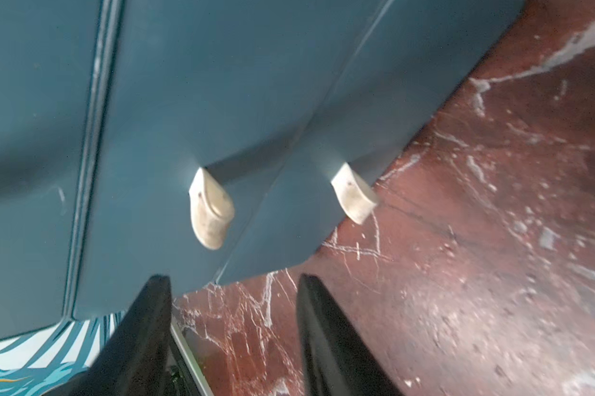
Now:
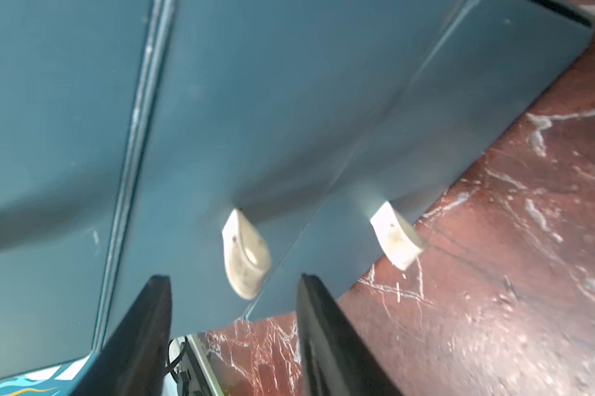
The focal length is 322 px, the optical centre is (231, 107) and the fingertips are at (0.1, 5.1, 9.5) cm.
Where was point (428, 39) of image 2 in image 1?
[376, 0]
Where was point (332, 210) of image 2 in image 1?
[295, 171]
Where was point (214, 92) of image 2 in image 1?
[179, 45]
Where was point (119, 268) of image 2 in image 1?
[87, 229]
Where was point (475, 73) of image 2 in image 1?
[421, 37]
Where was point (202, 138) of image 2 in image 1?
[169, 92]
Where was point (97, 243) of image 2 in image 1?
[62, 201]
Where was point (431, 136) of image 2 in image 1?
[385, 97]
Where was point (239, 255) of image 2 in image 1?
[204, 208]
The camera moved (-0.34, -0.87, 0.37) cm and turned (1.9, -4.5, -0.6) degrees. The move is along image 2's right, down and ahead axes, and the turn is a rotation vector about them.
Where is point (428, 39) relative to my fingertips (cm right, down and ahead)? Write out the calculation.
Match in image 1: (376, 0)
Lens distortion: small, but non-square pixels can throw off triangulation
Depth ≈ 8.7 cm
Right of the camera ≈ 5.4 cm
Down from the camera ≈ -1.7 cm
Offset = (right, down, depth) - fingertips = (5.4, -1.7, 8.7) - (0.1, 5.1, 9.5) = (5.3, -6.8, -0.8) cm
Is that point where the fingertips would close? no
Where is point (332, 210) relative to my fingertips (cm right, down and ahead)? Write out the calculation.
Match in image 1: (295, 171)
Lens distortion: small, but non-square pixels can throw off triangulation
Depth ≈ 13.1 cm
Right of the camera ≈ 4.1 cm
Down from the camera ≈ 3.9 cm
Offset = (right, down, depth) - fingertips = (4.1, 3.9, 13.1) - (0.1, 5.1, 9.5) = (4.0, -1.2, 3.6) cm
Is that point where the fingertips would close? no
